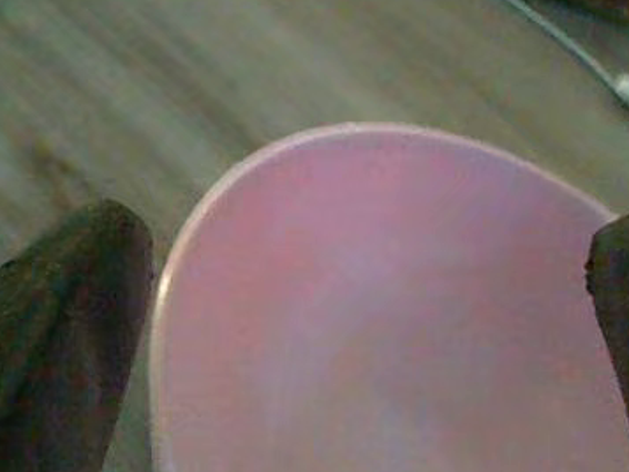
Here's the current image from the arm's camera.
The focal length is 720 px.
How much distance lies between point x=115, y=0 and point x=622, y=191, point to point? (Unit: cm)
21.1
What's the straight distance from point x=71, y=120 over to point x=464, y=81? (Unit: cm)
16.6
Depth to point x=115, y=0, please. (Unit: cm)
23.8
